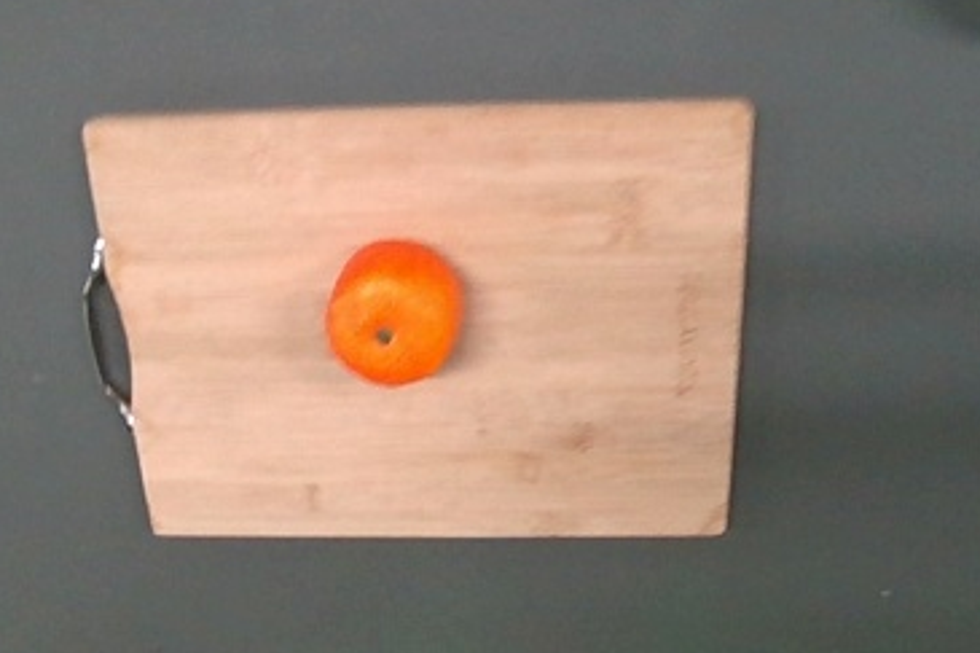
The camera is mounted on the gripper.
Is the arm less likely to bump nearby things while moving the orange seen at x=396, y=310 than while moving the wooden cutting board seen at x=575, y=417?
yes
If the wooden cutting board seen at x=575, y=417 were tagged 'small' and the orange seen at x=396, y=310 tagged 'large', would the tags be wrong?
yes
